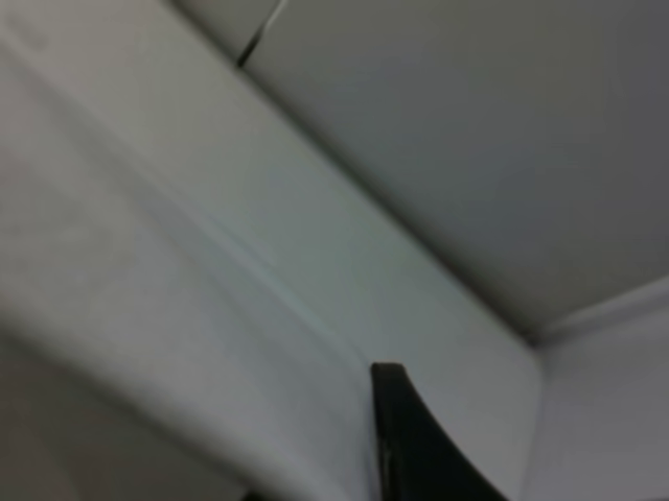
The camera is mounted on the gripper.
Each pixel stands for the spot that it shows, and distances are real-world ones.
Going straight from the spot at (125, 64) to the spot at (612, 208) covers 384 mm.
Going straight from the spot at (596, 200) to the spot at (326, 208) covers 217 mm.
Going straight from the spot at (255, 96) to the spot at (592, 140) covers 256 mm.
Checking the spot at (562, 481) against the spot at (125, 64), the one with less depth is the spot at (125, 64).
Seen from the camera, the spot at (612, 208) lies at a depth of 509 mm.
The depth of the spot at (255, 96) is 491 mm.
